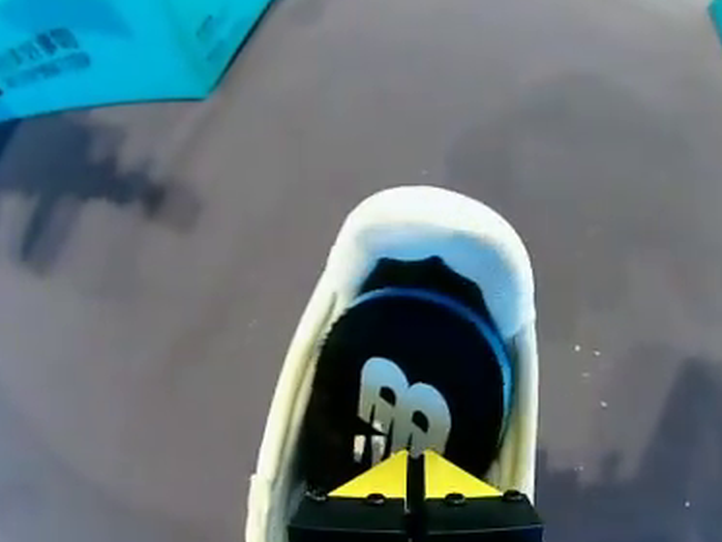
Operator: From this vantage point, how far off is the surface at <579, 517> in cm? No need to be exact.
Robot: 15
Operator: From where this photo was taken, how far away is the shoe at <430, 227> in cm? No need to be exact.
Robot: 9
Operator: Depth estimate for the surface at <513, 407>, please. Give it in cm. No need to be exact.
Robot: 9
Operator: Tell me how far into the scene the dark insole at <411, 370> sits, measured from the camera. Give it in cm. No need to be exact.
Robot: 10
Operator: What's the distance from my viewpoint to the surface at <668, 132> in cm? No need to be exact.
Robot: 21
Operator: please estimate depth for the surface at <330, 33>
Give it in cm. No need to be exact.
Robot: 25
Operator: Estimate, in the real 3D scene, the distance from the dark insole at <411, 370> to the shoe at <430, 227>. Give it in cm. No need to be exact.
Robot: 4
